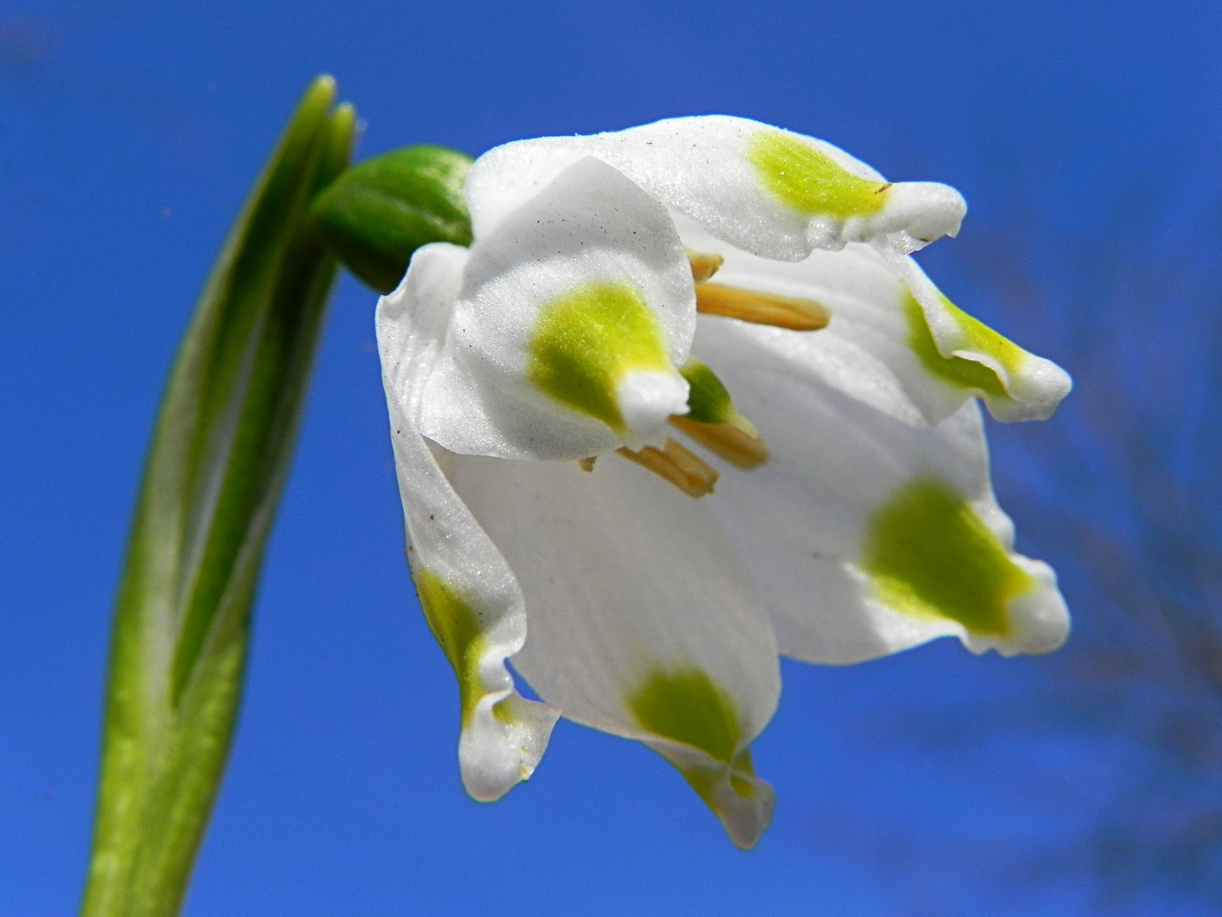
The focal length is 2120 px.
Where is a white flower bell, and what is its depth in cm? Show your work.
Pixel: (715, 380)
Edges: (495, 796), (818, 141)
Size in the image = sqrt((818 - 495)^2 + (796 - 141)^2) = 730 px
Physical size: about 2.7 cm
Depth = focal length * physical size / size in the image = 2120 * 2.7 / 730 = 7.8 cm
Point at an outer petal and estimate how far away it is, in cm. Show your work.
Pixel: (456, 547)
Edges: (417, 253), (505, 791)
Size in the image = sqrt((505 - 417)^2 + (791 - 253)^2) = 545 px
Physical size: about 1.8 cm
Depth = focal length * physical size / size in the image = 2120 * 1.8 / 545 = 7.0 cm
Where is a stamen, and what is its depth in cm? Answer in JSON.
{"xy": [761, 307], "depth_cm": 8.1}
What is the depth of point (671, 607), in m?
0.08
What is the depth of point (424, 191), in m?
0.08
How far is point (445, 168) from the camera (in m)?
0.08
